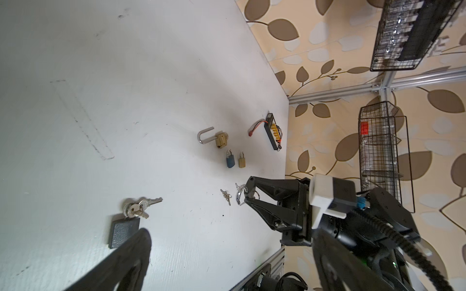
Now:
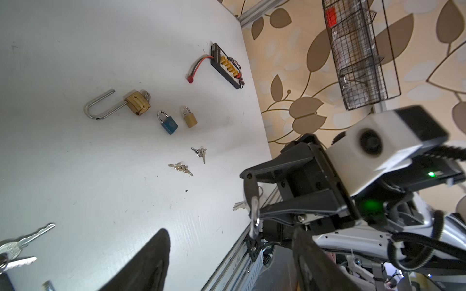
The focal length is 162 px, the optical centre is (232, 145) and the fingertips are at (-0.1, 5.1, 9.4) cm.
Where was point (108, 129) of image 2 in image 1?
[202, 151]
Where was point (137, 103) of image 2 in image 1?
[222, 140]
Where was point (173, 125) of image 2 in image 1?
[232, 162]
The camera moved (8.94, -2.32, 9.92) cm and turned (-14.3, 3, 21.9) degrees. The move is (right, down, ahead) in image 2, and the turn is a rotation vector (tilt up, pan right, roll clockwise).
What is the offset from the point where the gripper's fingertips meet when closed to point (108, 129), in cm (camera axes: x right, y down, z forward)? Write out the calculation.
In image 1: (202, 151)
Lens distortion: small
Without the rotation = (202, 151) rotated by (14.3, -3, -21.9) degrees = (190, 124)
Parallax in x = 190 - 108 = 82 px
Pixels from centre = 190 - 232 = -42 px
Depth = (focal length × move right - pixels from centre × move ahead) / parallax = (162 × 8.94 - (-42) × 9.92) / 82 = (1448.28 - (-416.64)) / 82 = 1864.92 / 82 = 22.7 cm
Right of the camera ≈ -17.4 cm
Down from the camera ≈ -2.1 cm
Offset = (right, down, depth) - fingertips = (-17.4, -2.1, 22.7) - (-0.1, 5.1, 9.4) = (-17.3, -7.2, 13.3) cm
Would the fingertips close on that exact spot? no
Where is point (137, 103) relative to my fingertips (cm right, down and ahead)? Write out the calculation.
In image 1: (222, 140)
Lens distortion: small
Without the rotation = (222, 140) rotated by (14.3, -3, -21.9) degrees = (204, 105)
Parallax in x = 204 - 137 = 67 px
Pixels from centre = 204 - 232 = -28 px
Depth = (focal length × move right - pixels from centre × move ahead) / parallax = (162 × 8.94 - (-28) × 9.92) / 67 = (1448.28 - (-277.76)) / 67 = 1726.04 / 67 = 25.8 cm
Right of the camera ≈ -15.1 cm
Down from the camera ≈ -6.2 cm
Offset = (right, down, depth) - fingertips = (-15.1, -6.2, 25.8) - (-0.1, 5.1, 9.4) = (-15.0, -11.3, 16.4) cm
Would the fingertips close on that exact spot? no
